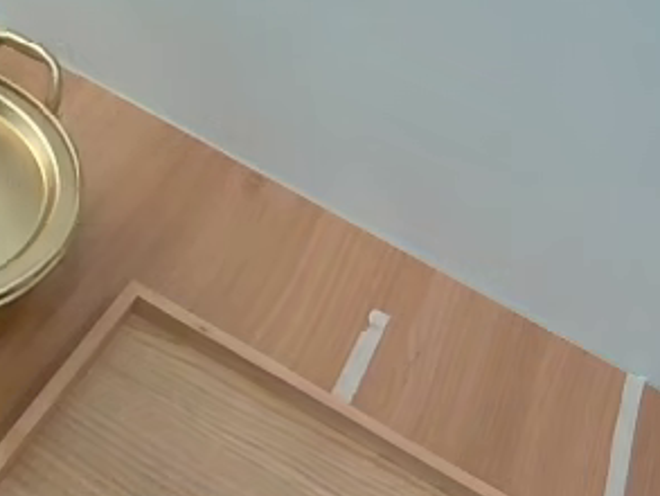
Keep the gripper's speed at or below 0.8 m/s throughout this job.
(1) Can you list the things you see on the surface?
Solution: Gold-coloured pot, wooden tray, two pale tape strips
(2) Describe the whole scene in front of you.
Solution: A wood-grain surface runs diagonally across the view, with a plain grey-blue area beyond its edge. Part of a shiny gold-coloured pot with a looped handle is at the left, and a rimmed wooden tray is at the bottom. Two pale strips that look like tape are stuck to the surface on the right.
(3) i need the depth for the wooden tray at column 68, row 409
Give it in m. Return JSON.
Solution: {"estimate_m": 0.414}
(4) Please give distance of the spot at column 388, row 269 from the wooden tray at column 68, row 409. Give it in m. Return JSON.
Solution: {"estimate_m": 0.230}
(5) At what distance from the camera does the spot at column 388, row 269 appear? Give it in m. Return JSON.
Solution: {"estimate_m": 0.562}
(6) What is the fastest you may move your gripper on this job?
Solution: I may move my gripper at up to 0.8 m/s.
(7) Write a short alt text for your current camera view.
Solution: Wooden tray and gold-coloured pot on a wood-grain surface
